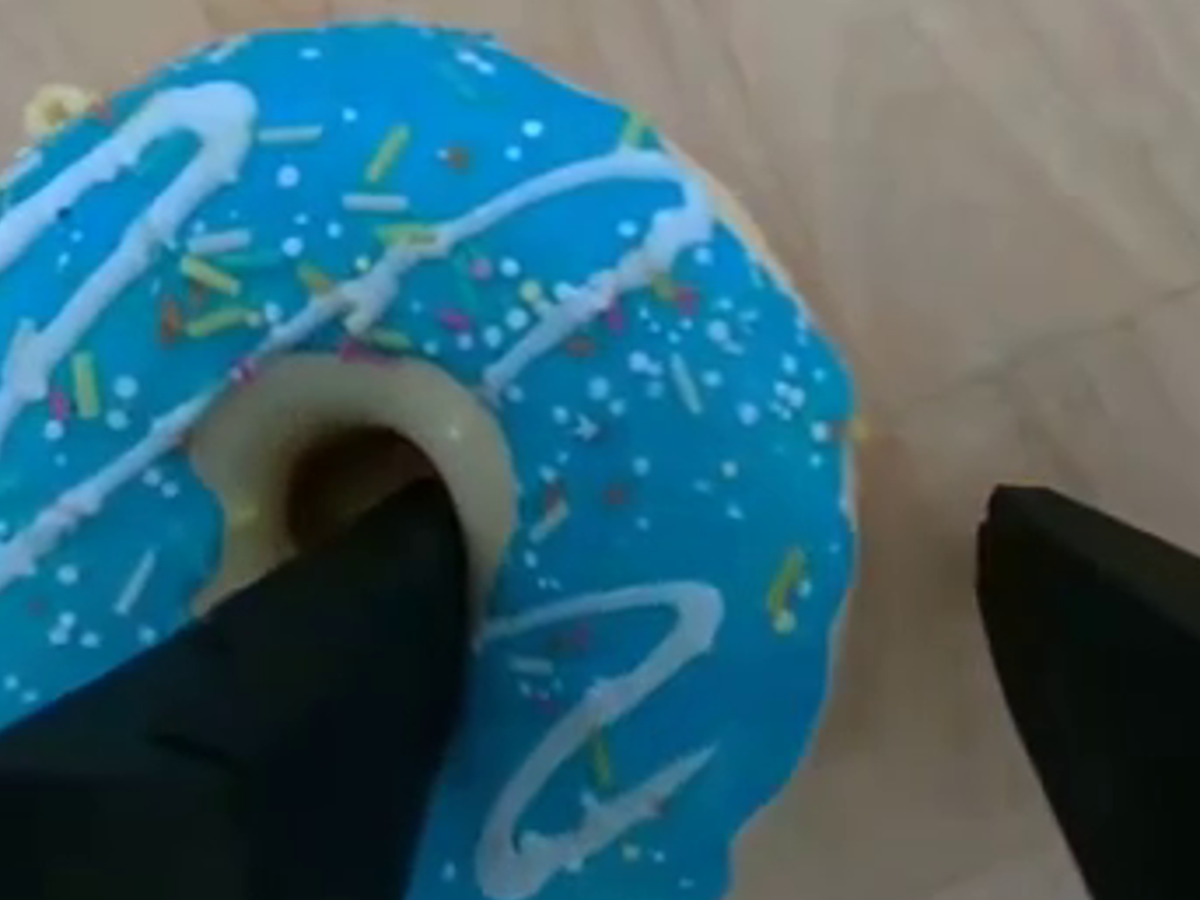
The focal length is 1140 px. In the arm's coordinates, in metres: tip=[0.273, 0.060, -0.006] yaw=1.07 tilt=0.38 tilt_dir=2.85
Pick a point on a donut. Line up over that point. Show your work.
Donut: at (341, 236)
Where the gripper would land: (715, 524)
Error right in the picture ≈ -0.027 m
Error up in the picture ≈ 0.025 m
Picture right, in the arm's axes = (cos(yaw), sin(yaw)) = (cos(1.07), sin(1.07)) = (0.480, 0.877)
Picture up, in the arm's axes = (-sin(yaw), cos(yaw)) = (-0.877, 0.480)
Move = error right × picture right + error up × picture up = -0.027 × (0.480, 0.877) + 0.025 × (-0.877, 0.480) = (-0.035, -0.012) m
Goal = tip + move = (0.273, 0.060) + (-0.035, -0.012) = (0.238, 0.048) m
Distance to move = √((-0.035)² + (-0.012)²) = 0.037 m
Already lined up (within 0.02 m)? 0.037 ≥ 0.02, so no
